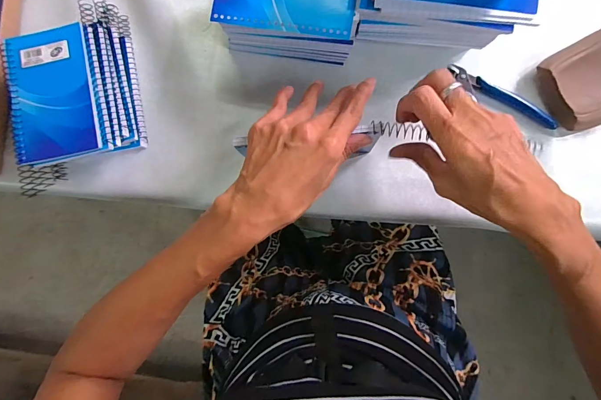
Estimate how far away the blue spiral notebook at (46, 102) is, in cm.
32.7
